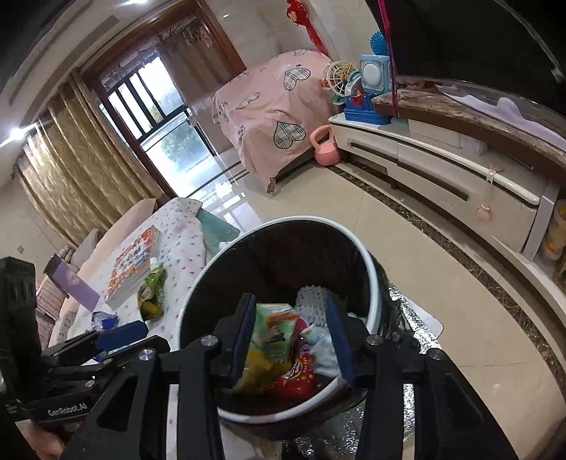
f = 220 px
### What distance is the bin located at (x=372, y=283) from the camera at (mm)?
139

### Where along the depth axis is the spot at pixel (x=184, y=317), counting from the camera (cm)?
20.8

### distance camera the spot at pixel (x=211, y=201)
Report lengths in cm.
186.7

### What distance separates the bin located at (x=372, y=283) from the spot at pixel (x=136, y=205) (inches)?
88.7

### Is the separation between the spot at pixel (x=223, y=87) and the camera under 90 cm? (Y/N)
N

